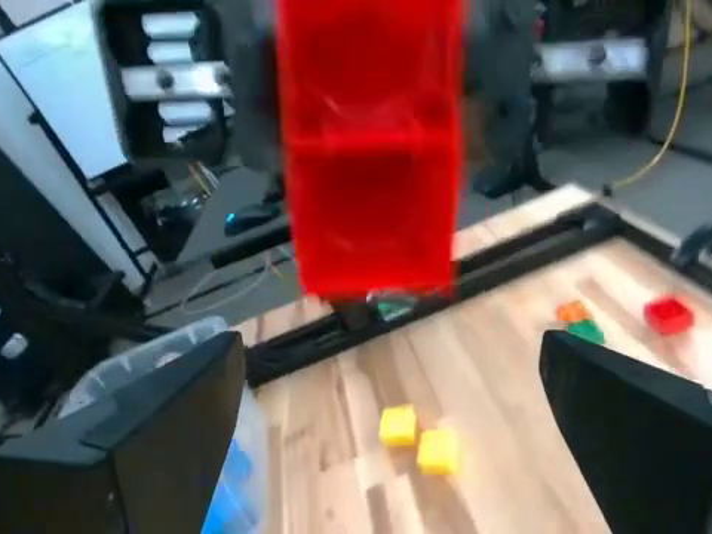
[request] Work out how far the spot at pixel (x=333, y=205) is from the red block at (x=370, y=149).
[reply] A string stretched from the spot at pixel (x=333, y=205) to the red block at (x=370, y=149) would measure 1.3 centimeters.
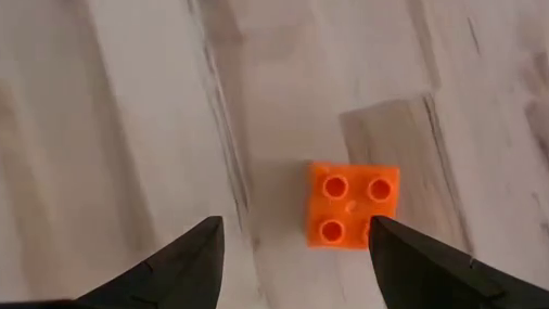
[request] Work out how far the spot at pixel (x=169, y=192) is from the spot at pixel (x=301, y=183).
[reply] A string stretched from the spot at pixel (x=169, y=192) to the spot at pixel (x=301, y=183) would measure 5.6 centimeters.
